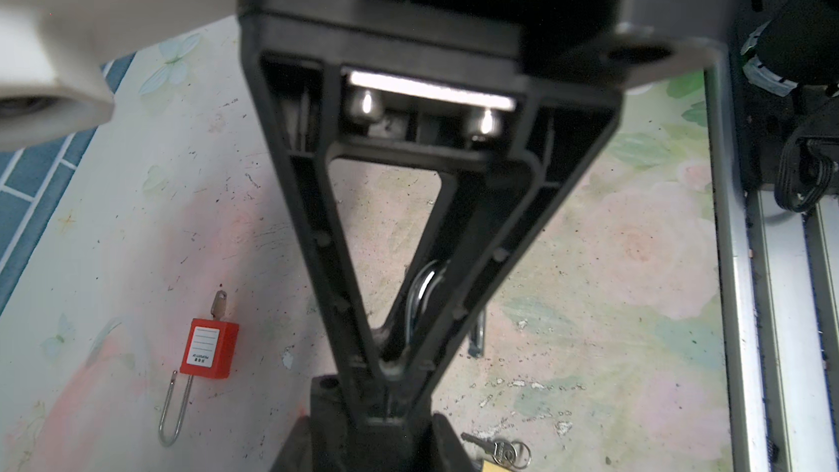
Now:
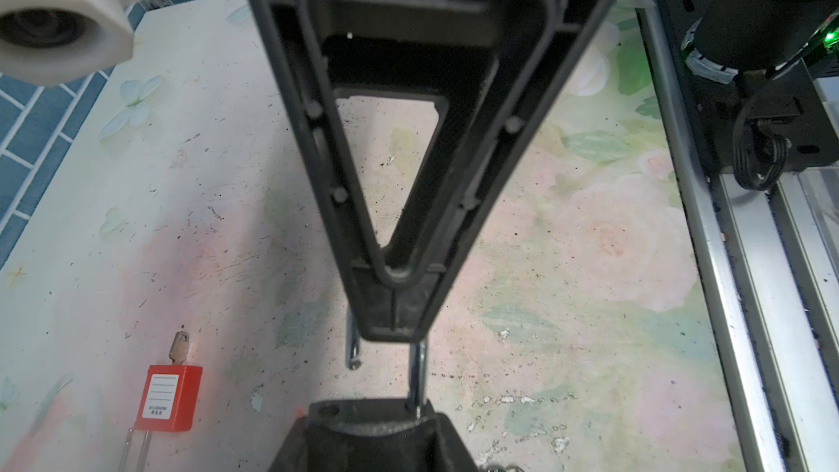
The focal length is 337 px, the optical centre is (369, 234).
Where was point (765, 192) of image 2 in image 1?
[802, 213]
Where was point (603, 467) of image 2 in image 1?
[600, 451]
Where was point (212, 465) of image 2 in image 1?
[247, 410]
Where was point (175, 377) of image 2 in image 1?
[216, 331]
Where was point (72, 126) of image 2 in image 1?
[112, 79]
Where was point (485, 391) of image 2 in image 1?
[499, 374]
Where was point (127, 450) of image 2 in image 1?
[171, 389]
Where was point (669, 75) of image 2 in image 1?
[723, 80]
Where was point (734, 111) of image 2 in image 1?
[785, 127]
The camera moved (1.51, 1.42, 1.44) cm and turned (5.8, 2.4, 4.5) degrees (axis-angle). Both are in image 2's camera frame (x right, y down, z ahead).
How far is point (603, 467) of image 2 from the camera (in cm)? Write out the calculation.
In image 1: (600, 451)
Lens distortion: small, but non-square pixels can throw off triangulation
Estimated depth ~ 19.7 cm
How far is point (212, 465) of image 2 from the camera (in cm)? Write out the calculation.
In image 1: (247, 410)
Lens distortion: small, but non-square pixels can throw off triangulation
Estimated depth ~ 25.8 cm
